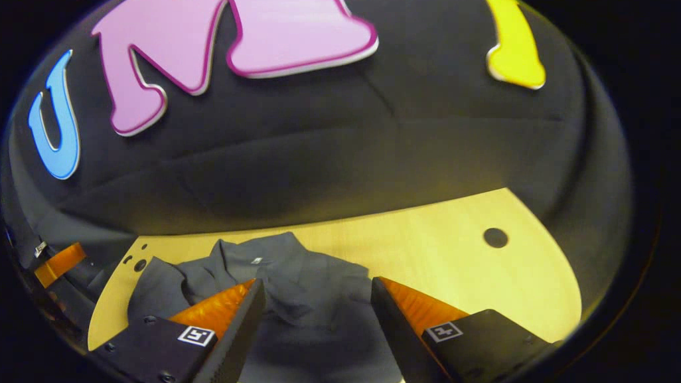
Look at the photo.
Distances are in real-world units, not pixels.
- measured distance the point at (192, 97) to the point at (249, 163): 13.0 cm.
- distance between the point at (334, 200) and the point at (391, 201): 10.8 cm.
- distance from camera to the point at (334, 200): 36.5 cm.
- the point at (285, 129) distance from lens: 23.7 cm.
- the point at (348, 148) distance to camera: 27.4 cm.
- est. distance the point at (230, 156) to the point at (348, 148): 16.0 cm.
